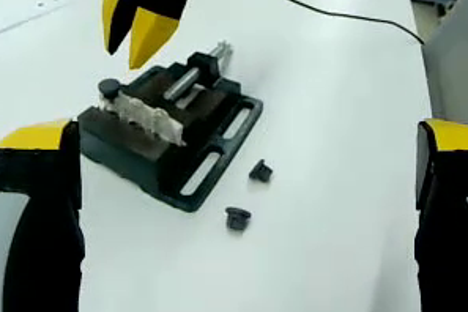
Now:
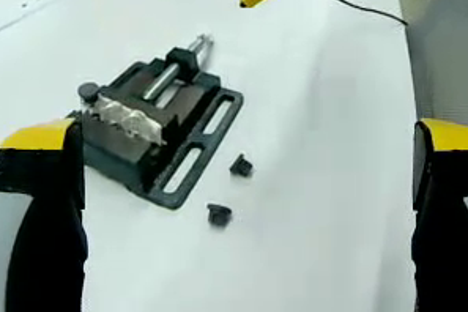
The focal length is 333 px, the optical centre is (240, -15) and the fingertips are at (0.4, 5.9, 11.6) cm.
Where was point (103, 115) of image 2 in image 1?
[121, 113]
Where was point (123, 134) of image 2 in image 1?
[142, 133]
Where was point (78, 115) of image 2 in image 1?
[94, 112]
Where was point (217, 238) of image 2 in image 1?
[234, 240]
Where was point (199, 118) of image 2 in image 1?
[219, 123]
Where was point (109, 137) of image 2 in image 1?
[127, 135]
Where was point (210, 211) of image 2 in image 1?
[228, 215]
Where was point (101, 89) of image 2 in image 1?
[121, 86]
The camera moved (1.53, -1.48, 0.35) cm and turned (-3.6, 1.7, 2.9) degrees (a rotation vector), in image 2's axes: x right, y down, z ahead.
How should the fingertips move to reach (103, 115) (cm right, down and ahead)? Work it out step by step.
In image 1: (121, 113)
Lens distortion: too large to triangulate
Depth ≈ 23.5 cm
Right of the camera ≈ -11.0 cm
Down from the camera ≈ 10.4 cm
From the fingertips = (right, down, depth) - fingertips = (-11.0, 10.4, 23.5) - (0.4, 5.9, 11.6) = (-11.4, 4.5, 11.9) cm
Is that point where the fingertips would close? no
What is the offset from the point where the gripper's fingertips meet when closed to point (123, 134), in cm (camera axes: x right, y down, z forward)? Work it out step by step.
In image 1: (142, 133)
Lens distortion: too large to triangulate
Depth ≈ 22.4 cm
Right of the camera ≈ -8.9 cm
Down from the camera ≈ 11.4 cm
From the fingertips = (right, down, depth) - fingertips = (-8.9, 11.4, 22.4) - (0.4, 5.9, 11.6) = (-9.3, 5.5, 10.8) cm
Is that point where the fingertips would close? no
